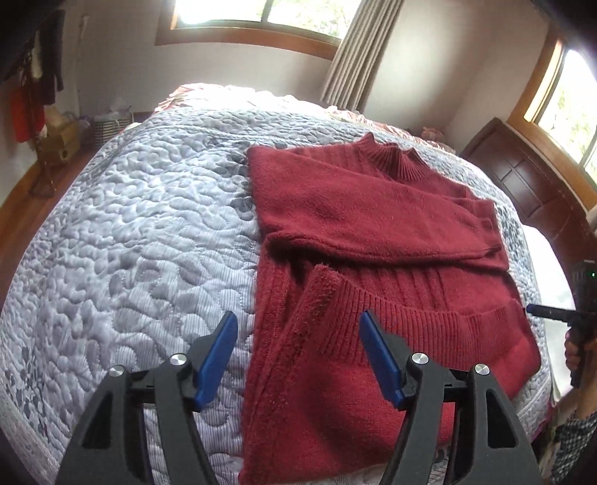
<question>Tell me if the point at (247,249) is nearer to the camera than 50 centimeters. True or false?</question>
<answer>true</answer>
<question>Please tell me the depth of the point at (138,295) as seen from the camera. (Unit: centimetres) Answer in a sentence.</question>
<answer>The depth is 14.0 centimeters.</answer>
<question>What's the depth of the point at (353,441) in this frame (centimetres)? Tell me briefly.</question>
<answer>11.8 centimeters.</answer>
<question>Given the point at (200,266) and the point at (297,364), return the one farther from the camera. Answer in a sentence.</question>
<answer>The more distant is the point at (200,266).</answer>
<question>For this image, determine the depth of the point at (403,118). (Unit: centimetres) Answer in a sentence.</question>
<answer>It's about 159.6 centimeters away.</answer>
